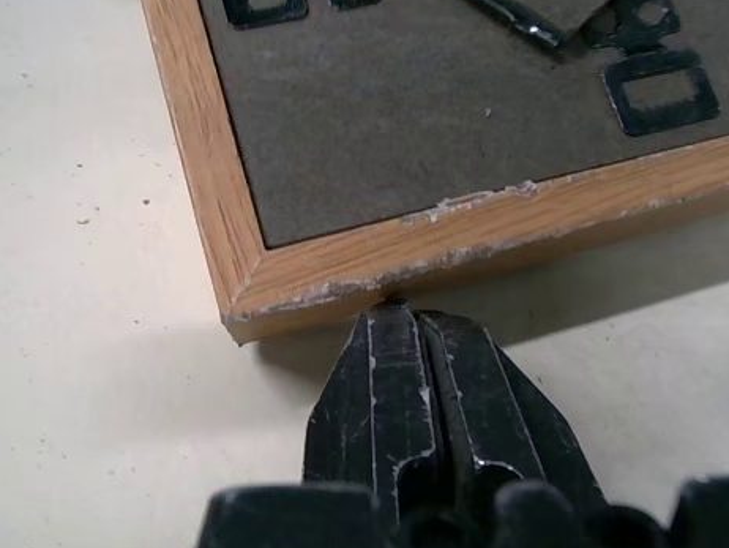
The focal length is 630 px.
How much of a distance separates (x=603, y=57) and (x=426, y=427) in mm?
91

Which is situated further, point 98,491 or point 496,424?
point 98,491

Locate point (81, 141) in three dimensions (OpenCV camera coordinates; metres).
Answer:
(-0.063, -0.029, 0.140)

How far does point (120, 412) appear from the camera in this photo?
4.41 inches

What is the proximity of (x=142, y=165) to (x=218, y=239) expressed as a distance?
1.51 inches

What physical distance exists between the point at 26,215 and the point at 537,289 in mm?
106

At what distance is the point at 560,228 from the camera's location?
109 mm

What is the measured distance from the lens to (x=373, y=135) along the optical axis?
4.49 inches

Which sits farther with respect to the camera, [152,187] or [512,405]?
[152,187]

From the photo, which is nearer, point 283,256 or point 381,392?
point 381,392

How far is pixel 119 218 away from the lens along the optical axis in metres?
0.130

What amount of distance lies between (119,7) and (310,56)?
2.76 inches

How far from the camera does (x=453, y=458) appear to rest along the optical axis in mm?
67

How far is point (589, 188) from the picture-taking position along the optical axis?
0.371 feet

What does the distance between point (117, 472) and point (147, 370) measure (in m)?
0.019

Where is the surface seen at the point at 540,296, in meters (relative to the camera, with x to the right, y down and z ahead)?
(0.034, 0.004, 0.120)

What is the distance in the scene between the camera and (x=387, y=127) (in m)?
0.115

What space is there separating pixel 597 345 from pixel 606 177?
1.24 inches

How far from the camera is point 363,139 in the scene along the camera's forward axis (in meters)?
0.114

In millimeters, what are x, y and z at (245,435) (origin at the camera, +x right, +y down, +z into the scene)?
(-21, 29, 110)

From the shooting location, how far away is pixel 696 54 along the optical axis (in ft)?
0.413
